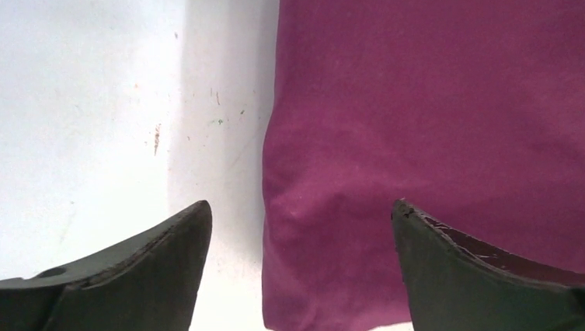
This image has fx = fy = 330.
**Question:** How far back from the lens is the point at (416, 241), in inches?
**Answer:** 4.5 inches

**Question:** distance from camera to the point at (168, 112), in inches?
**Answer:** 9.9 inches

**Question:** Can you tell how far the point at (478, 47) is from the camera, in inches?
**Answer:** 9.2 inches

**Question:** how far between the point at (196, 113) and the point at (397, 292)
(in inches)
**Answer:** 7.5 inches

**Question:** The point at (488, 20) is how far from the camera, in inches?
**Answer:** 9.1 inches

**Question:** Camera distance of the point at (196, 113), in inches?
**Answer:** 10.1 inches

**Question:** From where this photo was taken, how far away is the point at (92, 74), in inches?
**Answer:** 9.4 inches

